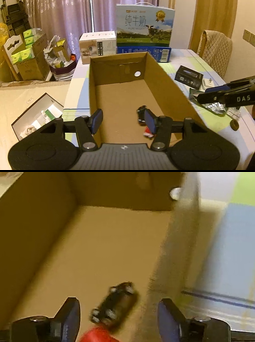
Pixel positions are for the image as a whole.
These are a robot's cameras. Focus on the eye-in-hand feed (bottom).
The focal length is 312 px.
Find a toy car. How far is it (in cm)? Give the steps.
Pixel: (115, 305)
Edge pixels: (104, 297), (129, 315)
Span in the image = sqrt((129 - 104)^2 + (315 - 297)^2) = 31 px
True span ≈ 3.6 cm
Distance = focal length * true span / span in the image = 312 * 3.6 / 31 = 36.2 cm
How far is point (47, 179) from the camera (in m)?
0.44
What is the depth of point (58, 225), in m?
0.48
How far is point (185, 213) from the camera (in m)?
0.32
